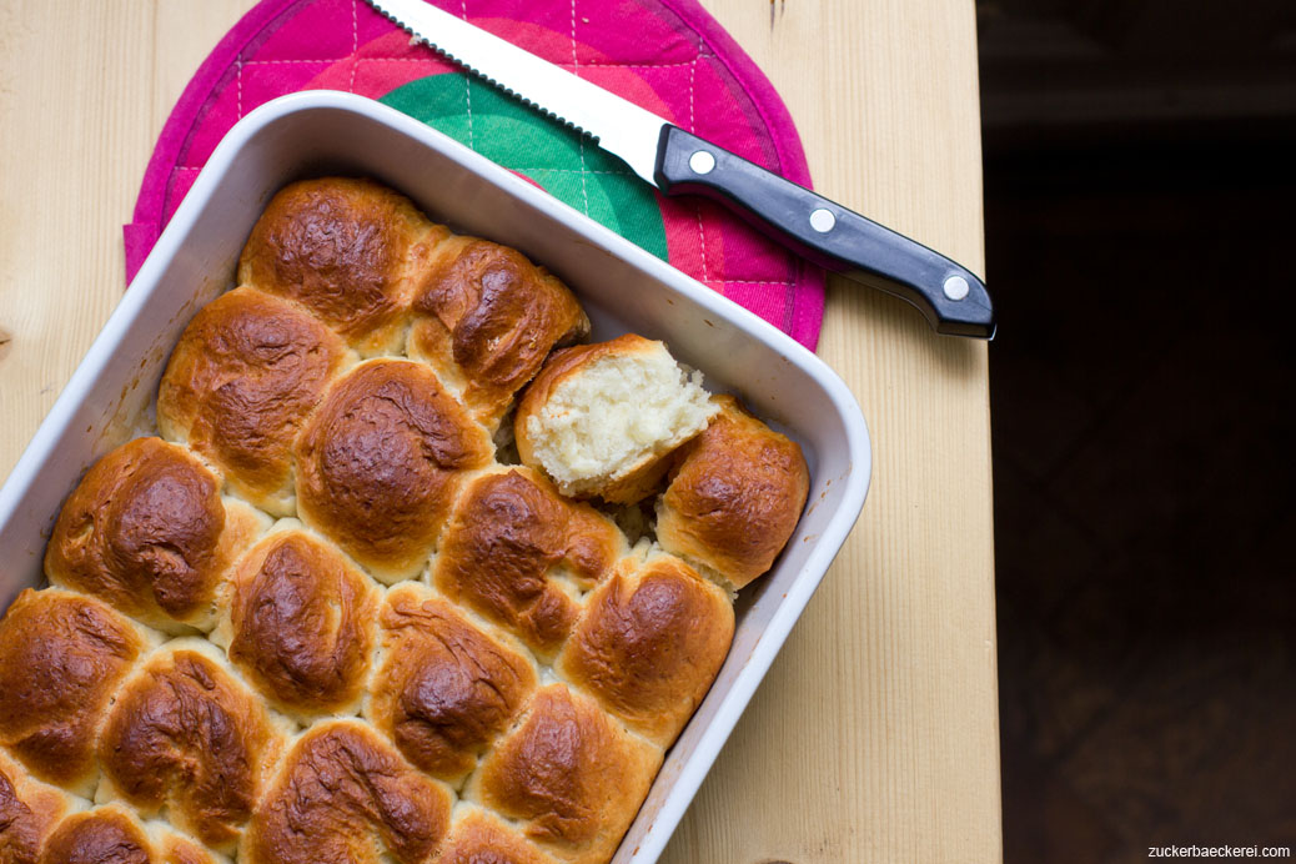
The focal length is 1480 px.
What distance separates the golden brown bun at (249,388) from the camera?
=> 0.431 m
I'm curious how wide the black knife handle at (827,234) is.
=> 0.019 m
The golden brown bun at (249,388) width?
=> 0.058 m
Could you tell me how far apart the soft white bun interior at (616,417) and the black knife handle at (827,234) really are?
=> 0.102 m
